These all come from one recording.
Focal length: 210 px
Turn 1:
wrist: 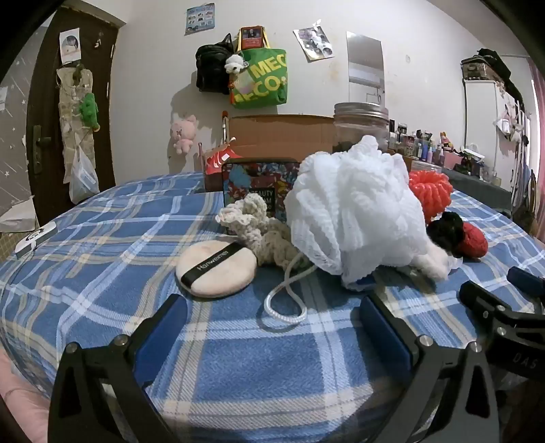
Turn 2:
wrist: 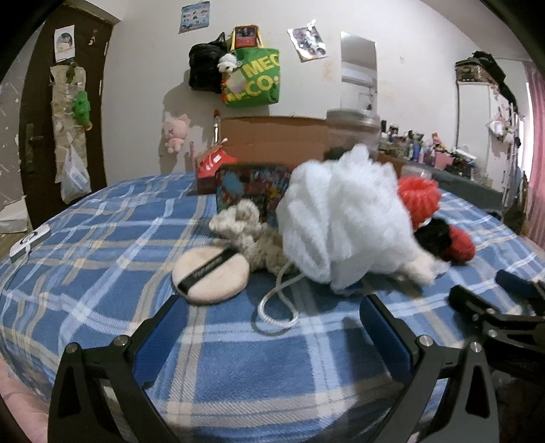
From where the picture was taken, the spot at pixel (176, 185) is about 0.371 metres away.
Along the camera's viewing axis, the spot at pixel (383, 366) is 0.081 metres out.
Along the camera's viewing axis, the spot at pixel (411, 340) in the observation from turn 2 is 0.061 metres out.
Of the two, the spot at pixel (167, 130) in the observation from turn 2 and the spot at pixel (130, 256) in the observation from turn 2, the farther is the spot at pixel (167, 130) in the observation from turn 2.
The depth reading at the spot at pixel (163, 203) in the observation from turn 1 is 0.263 metres.
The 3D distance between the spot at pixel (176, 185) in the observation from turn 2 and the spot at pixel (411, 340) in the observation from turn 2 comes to 0.418 metres.
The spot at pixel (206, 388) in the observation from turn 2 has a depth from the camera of 0.073 metres.
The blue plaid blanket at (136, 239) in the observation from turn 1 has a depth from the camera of 0.179 metres.
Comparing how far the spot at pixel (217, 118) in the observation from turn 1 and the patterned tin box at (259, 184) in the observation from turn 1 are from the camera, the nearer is the patterned tin box at (259, 184) in the observation from turn 1.
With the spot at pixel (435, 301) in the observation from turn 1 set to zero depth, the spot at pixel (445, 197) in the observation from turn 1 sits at 0.026 metres.
